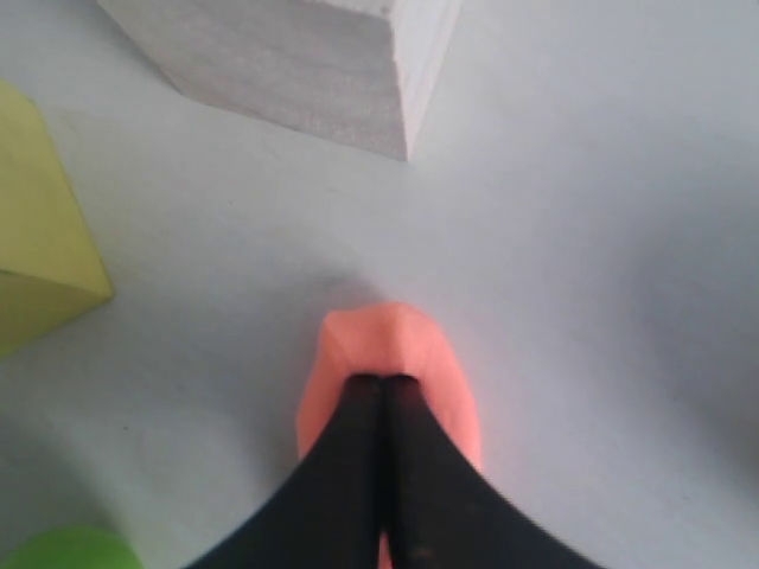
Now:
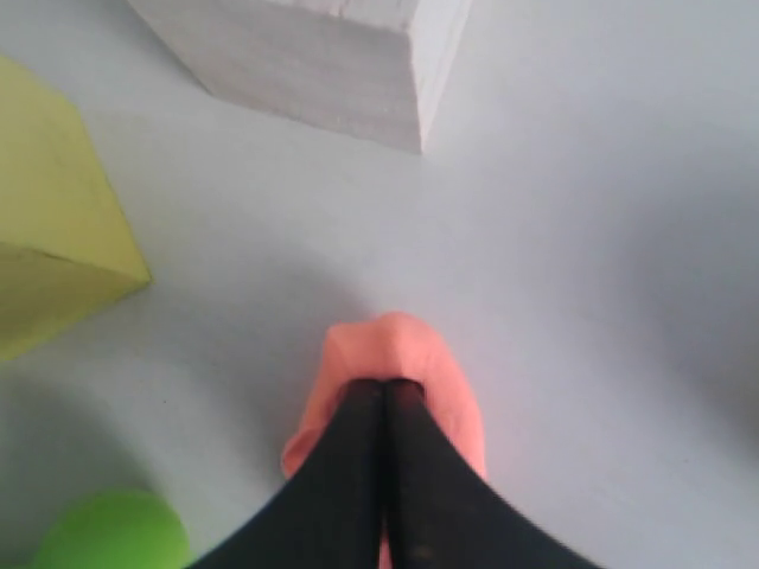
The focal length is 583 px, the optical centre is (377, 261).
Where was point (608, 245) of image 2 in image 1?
[633, 206]
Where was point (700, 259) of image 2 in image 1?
[747, 223]
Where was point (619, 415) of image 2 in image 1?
[644, 420]
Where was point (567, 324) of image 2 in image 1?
[579, 304]
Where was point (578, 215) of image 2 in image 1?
[594, 167]
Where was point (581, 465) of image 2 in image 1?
[595, 483]
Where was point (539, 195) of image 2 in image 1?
[545, 141]
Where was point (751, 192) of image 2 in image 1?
out of view
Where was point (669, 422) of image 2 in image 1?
[707, 430]
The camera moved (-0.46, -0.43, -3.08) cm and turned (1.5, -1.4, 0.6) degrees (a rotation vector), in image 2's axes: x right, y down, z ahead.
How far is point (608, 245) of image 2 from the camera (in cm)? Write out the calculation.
Match in image 1: (633, 206)
Lens distortion: small
With the camera's turn undone = (633, 206) rotated by (-1.5, 1.4, -0.6) degrees = (649, 218)
Shift in x = 649 − 608 = 41 px
Pixels from centre = 649 − 377 = 272 px
Depth = (focal length × move right − pixels from centre × move ahead) ÷ shift = (583 × (-0.46) − 272 × (-3.08)) ÷ 41 = (-268.18 − (-837.76)) ÷ 41 = 569.58 ÷ 41 = 13.9 cm
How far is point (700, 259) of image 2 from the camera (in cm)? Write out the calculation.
Match in image 1: (747, 223)
Lens distortion: small
With the camera's turn undone = (747, 223) rotated by (-1.5, 1.4, -0.6) degrees = (766, 234)
Shift in x = 766 − 700 = 66 px
Pixels from centre = 766 − 377 = 389 px
Depth = (focal length × move right − pixels from centre × move ahead) ÷ shift = (583 × (-0.46) − 389 × (-3.08)) ÷ 66 = (-268.18 − (-1198.12)) ÷ 66 = 929.94 ÷ 66 = 14.1 cm
